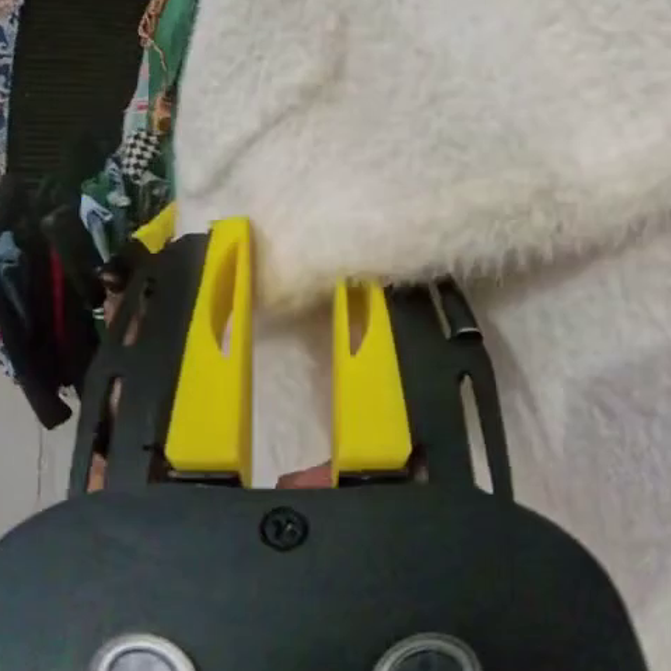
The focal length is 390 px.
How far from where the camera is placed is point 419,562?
0.167 ft

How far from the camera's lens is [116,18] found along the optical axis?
856 mm

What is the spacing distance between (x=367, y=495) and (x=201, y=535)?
24 mm

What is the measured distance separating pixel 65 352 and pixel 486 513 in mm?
1027

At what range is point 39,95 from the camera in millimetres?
851

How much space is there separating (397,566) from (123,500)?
0.129 ft

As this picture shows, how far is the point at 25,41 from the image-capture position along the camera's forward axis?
0.729m

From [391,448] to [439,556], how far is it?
0.022 meters

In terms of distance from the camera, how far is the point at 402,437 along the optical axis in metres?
0.071

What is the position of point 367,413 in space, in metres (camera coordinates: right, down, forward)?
(0.006, 0.015, 0.073)

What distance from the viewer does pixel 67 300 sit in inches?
30.33

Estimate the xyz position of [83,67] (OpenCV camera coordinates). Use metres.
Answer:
(-0.815, -0.815, 0.884)

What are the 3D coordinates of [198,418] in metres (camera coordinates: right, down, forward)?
(-0.025, 0.016, 0.070)

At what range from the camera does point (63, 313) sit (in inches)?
30.71

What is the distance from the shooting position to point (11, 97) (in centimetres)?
80.0

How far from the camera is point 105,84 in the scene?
95.7 centimetres
